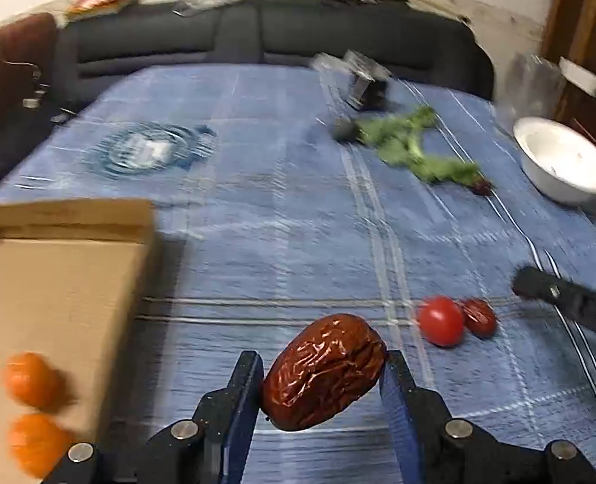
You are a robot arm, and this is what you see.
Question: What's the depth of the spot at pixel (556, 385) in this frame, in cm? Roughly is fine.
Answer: 19 centimetres

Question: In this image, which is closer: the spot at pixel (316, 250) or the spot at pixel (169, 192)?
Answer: the spot at pixel (316, 250)

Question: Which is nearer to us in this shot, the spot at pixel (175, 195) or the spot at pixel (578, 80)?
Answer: the spot at pixel (175, 195)

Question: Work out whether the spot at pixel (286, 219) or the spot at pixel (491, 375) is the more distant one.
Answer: the spot at pixel (286, 219)

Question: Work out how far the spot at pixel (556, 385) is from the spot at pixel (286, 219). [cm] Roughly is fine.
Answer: 25 centimetres

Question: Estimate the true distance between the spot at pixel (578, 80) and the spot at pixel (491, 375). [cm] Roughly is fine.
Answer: 105 centimetres

